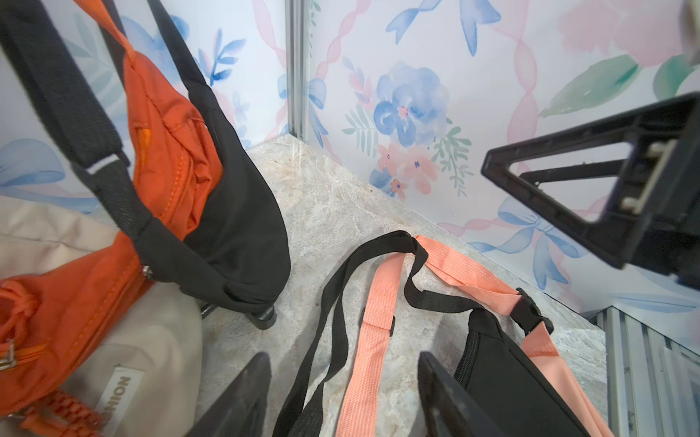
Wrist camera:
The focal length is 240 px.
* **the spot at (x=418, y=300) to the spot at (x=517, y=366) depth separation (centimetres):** 9.1
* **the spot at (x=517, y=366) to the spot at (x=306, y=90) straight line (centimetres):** 62.2
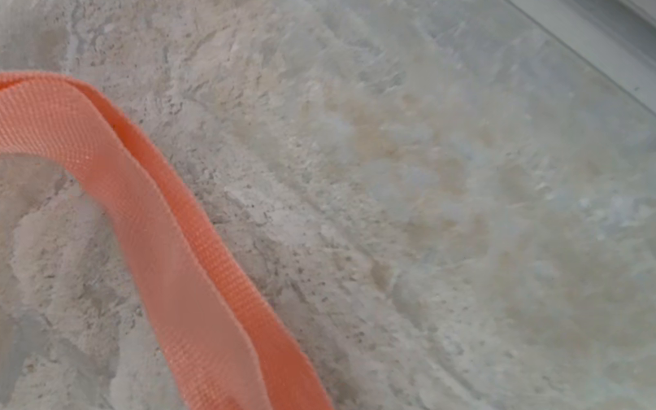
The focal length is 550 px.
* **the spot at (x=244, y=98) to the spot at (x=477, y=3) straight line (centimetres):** 6.6
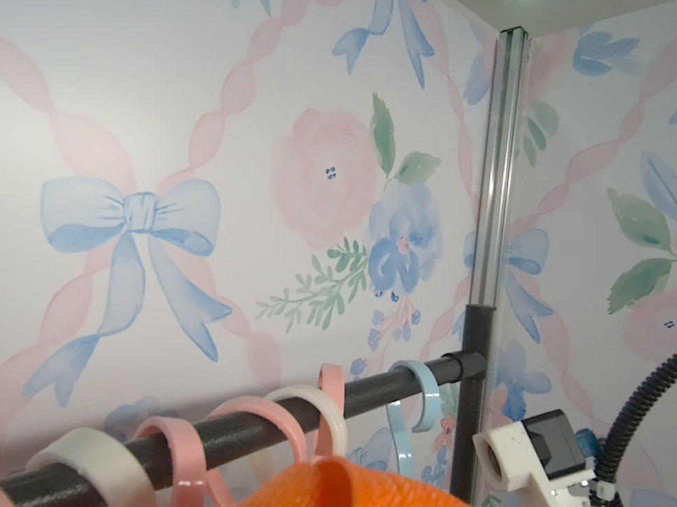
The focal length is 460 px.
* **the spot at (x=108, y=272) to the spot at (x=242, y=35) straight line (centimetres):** 22.4
